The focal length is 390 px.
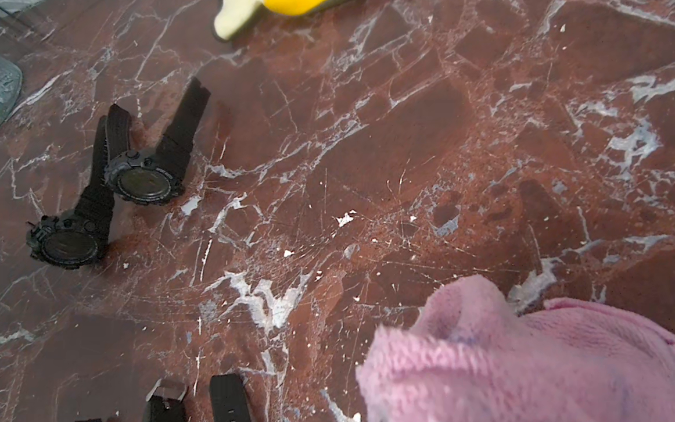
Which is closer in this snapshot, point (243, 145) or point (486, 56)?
point (486, 56)

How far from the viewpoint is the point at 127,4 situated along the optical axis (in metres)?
0.562

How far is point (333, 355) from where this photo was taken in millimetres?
257

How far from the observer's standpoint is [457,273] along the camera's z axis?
23.2cm

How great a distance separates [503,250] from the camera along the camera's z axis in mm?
221

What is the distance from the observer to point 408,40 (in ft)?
1.019

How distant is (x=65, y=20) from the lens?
0.637 meters

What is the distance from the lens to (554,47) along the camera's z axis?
245 millimetres

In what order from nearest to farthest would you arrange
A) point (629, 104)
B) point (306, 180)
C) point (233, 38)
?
point (629, 104), point (306, 180), point (233, 38)

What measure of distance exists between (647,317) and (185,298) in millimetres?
319

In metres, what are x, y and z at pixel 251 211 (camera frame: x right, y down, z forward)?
(-0.066, 0.001, 0.334)

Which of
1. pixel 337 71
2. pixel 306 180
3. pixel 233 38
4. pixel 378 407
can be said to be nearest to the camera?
pixel 378 407

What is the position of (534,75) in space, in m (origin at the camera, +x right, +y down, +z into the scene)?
(0.134, -0.086, 0.246)

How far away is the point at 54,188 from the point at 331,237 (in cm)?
36.6

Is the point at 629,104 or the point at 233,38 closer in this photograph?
the point at 629,104

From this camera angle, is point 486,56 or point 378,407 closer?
point 378,407

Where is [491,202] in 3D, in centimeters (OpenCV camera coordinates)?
(9.8, -0.5, 23.5)

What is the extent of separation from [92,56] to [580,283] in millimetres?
608

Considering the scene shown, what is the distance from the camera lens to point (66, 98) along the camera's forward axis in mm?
551

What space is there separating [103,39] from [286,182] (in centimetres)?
38.9

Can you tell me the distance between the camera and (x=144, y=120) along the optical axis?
0.452 meters

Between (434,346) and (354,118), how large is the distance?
24.7cm

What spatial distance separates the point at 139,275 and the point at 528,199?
1.071ft
